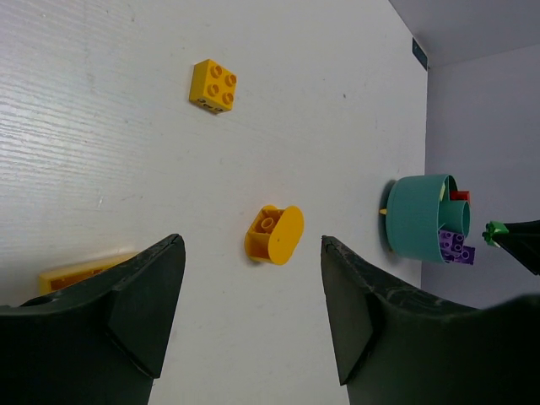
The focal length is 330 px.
Can you tell how far the spot at pixel (312, 54) is from the camera? [inches]

Approx. 16 inches.

Who is nearer to the camera, the spot at pixel (361, 378) or the spot at pixel (387, 62)?

The spot at pixel (361, 378).

If you stretched a string from the spot at pixel (521, 232) straight to the spot at pixel (387, 62), how long would it be? [inches]

Approx. 14 inches.

How far back from the lens is the spot at pixel (163, 110)? [inches]

Approx. 10 inches.

Checking: how far is the spot at pixel (312, 54) from the spot at pixel (361, 378)? [inches]

Approx. 16 inches.

